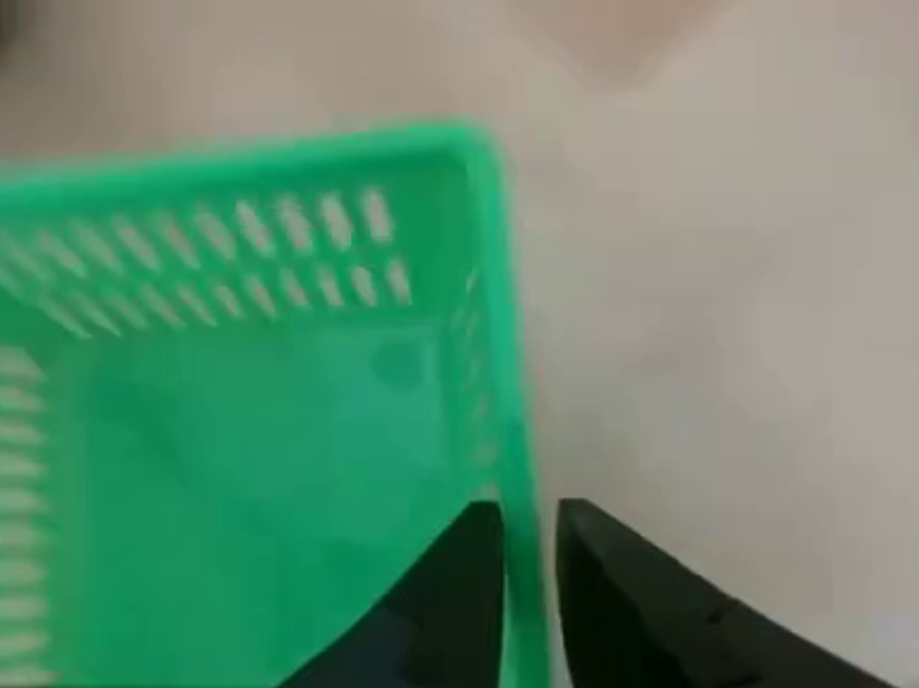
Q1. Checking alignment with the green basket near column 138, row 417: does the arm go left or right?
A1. left

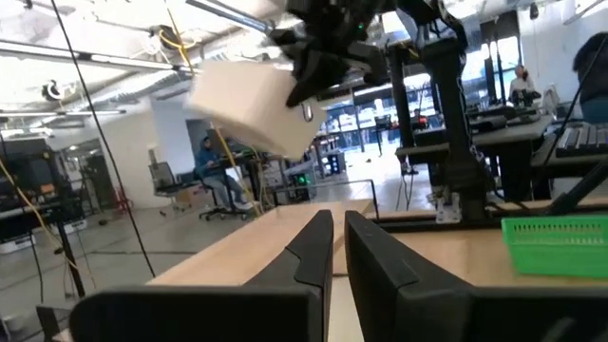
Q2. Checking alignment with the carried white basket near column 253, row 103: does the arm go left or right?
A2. left

